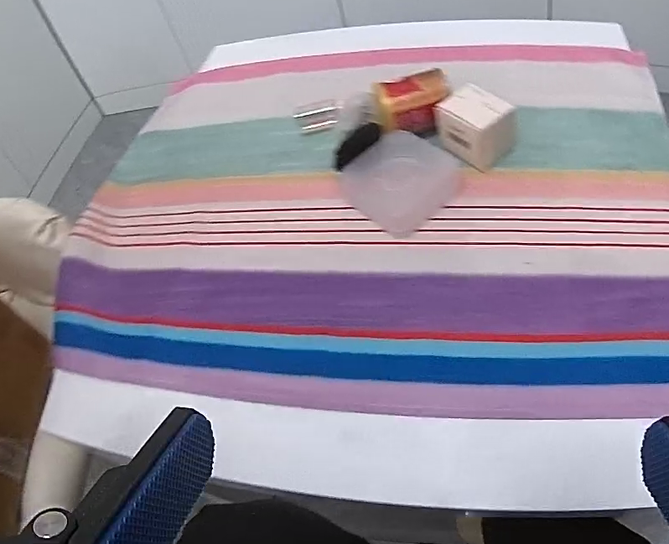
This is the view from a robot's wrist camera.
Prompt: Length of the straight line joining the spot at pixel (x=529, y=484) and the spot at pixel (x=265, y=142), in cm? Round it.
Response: 40 cm

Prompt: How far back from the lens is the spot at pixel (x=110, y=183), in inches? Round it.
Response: 21 in

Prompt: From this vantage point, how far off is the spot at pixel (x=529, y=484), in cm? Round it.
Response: 28 cm

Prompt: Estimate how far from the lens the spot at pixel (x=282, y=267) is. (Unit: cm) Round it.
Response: 42 cm

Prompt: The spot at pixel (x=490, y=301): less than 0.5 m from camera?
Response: Yes

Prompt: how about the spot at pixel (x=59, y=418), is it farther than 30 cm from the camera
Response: Yes

